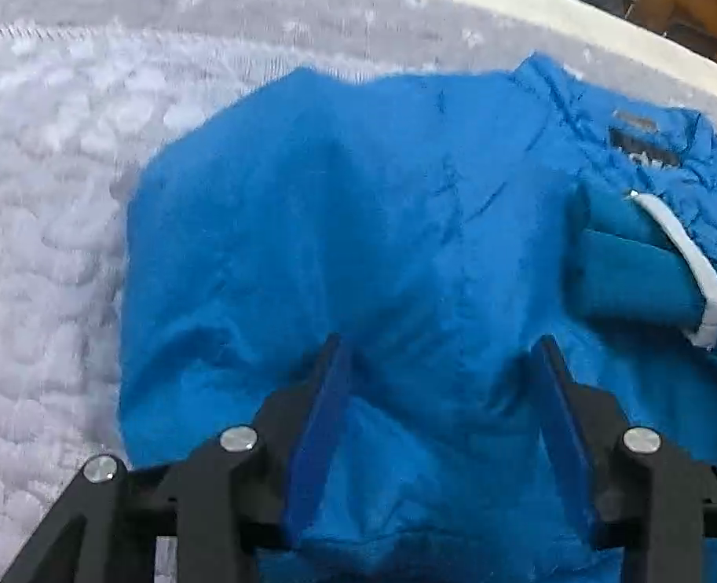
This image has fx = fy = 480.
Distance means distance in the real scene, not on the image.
[request] How far is it from the point at (x=547, y=551) over to the point at (x=393, y=347)?
[reply] 7.2 cm.
[request] Is the point at (x=477, y=395) in front of the point at (x=552, y=100), as seen from the camera? (yes/no)
[reply] Yes.
[request] What is the distance between the camera and the point at (x=356, y=304)?
[reply] 13.2 cm.
[request] Compute the depth of the point at (x=393, y=347) in camera coordinates.
[reply] 12.9 cm.
[request] What distance separates the point at (x=371, y=551) from the camera?
[reply] 10.4 cm.
